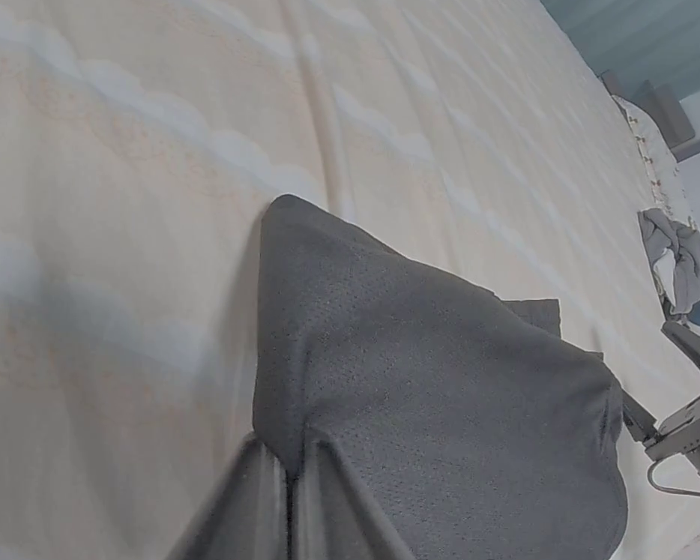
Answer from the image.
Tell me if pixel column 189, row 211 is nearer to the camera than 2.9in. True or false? False
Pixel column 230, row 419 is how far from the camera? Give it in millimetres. Around 109mm
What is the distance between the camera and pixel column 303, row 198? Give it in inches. Around 6in
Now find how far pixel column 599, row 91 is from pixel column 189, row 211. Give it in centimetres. Around 137cm
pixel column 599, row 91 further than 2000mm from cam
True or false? False
